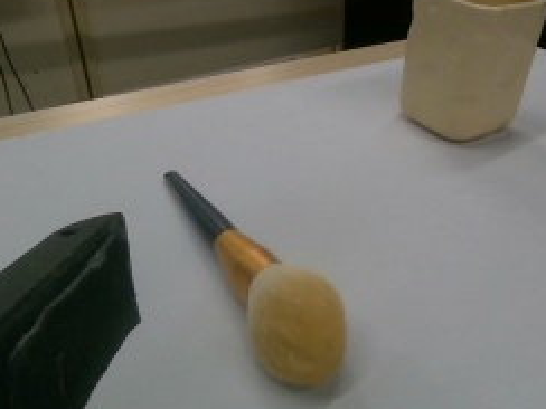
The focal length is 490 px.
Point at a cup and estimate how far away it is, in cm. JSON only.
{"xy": [477, 23], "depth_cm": 34.0}
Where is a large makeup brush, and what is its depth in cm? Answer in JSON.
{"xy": [289, 300], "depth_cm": 19.8}
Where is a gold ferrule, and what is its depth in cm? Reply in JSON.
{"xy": [245, 258], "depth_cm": 23.9}
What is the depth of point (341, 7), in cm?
181.0
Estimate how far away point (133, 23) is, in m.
1.428
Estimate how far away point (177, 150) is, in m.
0.369
